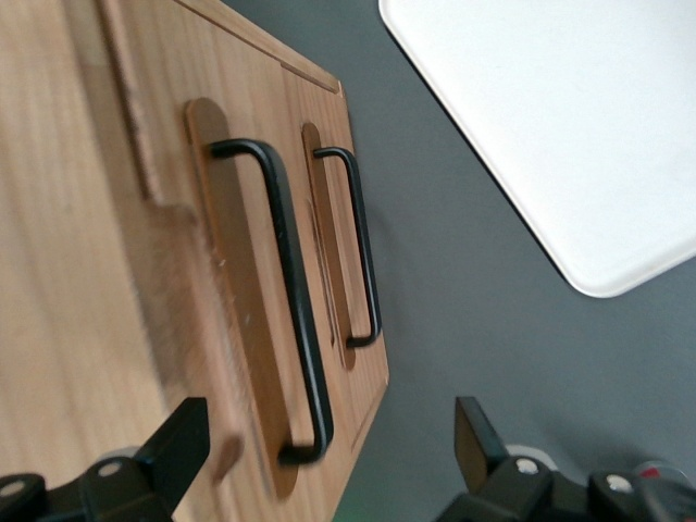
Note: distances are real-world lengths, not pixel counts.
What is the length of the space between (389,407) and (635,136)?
0.39 meters

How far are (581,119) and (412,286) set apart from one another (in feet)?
0.77

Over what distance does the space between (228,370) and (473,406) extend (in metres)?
0.12

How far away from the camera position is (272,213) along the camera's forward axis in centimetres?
19.4

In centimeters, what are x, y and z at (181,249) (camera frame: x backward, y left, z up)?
(-17.6, 7.2, 0.5)

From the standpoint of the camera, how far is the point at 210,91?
20.8 centimetres

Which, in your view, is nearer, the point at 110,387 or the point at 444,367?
the point at 110,387

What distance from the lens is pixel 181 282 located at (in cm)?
17.4

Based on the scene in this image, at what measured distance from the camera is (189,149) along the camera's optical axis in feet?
0.61

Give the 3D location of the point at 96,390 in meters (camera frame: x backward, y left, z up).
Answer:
(-0.167, 0.103, -0.052)

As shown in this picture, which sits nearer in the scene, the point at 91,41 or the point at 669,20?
the point at 91,41

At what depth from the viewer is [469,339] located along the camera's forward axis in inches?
18.40

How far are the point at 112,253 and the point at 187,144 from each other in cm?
6.1

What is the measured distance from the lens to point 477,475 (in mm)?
106

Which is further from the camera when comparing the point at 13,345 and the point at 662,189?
the point at 662,189

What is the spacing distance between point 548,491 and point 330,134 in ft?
1.11

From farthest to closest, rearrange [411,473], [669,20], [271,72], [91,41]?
[411,473] → [669,20] → [271,72] → [91,41]

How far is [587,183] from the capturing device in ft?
1.31

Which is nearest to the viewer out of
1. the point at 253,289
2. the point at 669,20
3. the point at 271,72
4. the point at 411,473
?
the point at 253,289

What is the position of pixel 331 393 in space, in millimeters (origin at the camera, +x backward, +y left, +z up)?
(-319, 17, -100)

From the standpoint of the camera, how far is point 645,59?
366 mm

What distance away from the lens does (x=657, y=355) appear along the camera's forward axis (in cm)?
41.6

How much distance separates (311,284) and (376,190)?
191 mm
